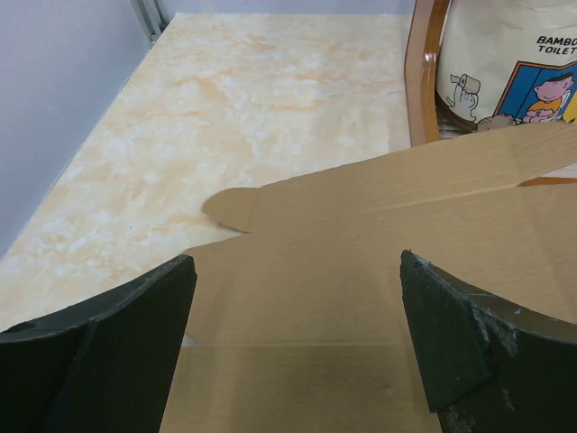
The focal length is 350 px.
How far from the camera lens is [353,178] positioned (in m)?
0.270

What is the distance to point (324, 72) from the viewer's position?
371 mm

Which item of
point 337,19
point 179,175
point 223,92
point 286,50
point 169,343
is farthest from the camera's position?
point 337,19

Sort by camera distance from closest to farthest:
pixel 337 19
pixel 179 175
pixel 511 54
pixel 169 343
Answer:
1. pixel 169 343
2. pixel 511 54
3. pixel 179 175
4. pixel 337 19

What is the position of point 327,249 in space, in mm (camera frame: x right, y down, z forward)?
(24, 22, 244)

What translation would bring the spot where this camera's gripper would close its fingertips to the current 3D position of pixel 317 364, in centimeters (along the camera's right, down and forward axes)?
(1.3, 6.7, 5.6)

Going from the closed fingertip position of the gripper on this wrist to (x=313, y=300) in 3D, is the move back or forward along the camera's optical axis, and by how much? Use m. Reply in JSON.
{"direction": "forward", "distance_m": 0.077}

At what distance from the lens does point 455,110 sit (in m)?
0.274

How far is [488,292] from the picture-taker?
0.321 feet

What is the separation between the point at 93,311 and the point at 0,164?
0.316m

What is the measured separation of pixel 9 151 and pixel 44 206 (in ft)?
0.226

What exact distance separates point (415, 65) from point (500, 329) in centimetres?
27.6

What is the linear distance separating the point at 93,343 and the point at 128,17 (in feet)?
1.651

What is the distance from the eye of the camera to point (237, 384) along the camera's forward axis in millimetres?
205

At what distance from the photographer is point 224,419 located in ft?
0.642

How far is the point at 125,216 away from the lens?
0.285 metres

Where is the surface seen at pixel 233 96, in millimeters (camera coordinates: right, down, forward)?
(-62, -123, 361)

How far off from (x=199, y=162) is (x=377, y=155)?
155 millimetres

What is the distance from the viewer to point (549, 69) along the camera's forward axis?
0.690 ft

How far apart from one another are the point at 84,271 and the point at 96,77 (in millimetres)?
264

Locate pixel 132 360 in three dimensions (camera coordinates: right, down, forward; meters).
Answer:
(-0.043, 0.039, 0.094)

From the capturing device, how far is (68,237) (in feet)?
0.911

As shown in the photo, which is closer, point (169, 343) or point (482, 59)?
point (169, 343)

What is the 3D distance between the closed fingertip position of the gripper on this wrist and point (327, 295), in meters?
0.086

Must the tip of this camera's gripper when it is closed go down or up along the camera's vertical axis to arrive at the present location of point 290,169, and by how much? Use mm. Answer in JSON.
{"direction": "up", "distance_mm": 60}

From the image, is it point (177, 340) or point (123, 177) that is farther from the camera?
point (123, 177)

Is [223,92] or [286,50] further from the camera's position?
[286,50]
